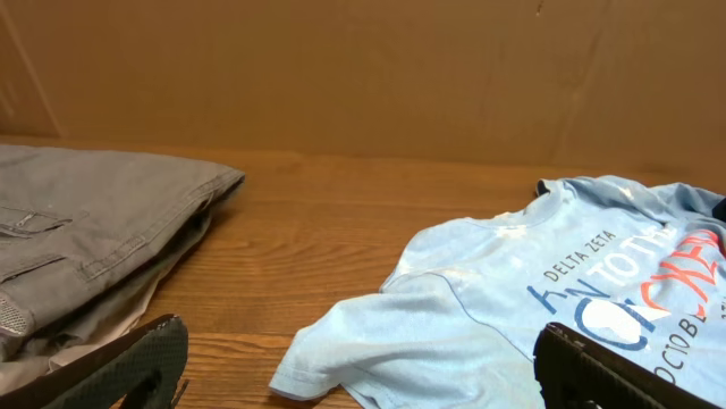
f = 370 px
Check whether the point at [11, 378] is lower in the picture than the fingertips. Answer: yes
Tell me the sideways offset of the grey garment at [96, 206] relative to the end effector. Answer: left by 22.5 cm
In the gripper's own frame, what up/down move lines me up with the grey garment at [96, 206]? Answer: down by 6.3 cm
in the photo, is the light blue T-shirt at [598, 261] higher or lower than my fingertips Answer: higher
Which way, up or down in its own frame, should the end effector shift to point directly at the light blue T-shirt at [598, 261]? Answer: down
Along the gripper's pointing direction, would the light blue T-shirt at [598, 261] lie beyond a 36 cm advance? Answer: no
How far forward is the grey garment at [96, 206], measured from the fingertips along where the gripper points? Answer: around 20.4 cm
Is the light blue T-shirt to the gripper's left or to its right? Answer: right
